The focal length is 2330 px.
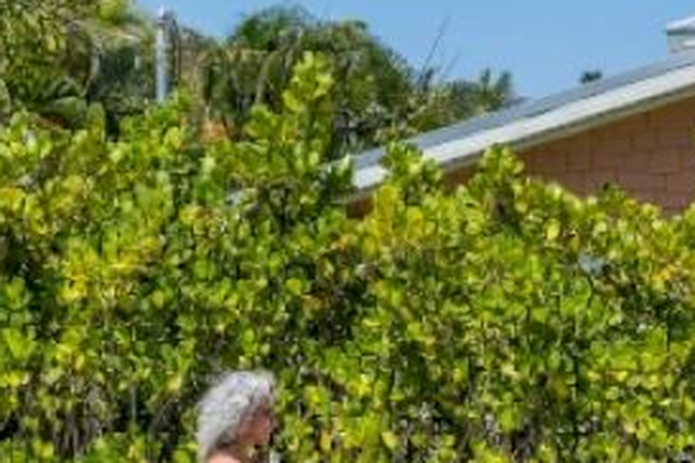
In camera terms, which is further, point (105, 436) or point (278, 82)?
point (278, 82)

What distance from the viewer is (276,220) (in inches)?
414

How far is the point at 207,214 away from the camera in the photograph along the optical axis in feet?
33.8

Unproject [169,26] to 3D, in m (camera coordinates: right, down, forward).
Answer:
(-2.82, -3.24, 37.05)

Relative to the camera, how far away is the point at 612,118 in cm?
2085

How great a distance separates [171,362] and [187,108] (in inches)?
49.9

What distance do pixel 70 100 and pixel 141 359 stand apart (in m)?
20.3

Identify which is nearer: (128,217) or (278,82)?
(128,217)

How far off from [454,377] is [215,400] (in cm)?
204

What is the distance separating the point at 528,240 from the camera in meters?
10.5

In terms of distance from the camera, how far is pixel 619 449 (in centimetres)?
1028

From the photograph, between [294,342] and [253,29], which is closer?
[294,342]

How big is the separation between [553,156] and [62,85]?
1161 centimetres

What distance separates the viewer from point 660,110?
69.5 feet

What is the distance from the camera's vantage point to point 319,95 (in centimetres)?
1040

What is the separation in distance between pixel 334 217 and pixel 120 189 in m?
0.97

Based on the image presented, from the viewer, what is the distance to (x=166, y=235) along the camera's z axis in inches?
407

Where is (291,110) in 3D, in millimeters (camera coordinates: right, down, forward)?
(-250, -539, 10442)

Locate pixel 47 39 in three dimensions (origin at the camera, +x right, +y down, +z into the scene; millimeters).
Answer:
(-3334, -2131, 25965)

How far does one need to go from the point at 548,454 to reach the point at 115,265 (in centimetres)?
209

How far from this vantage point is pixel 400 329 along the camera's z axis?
1029 cm
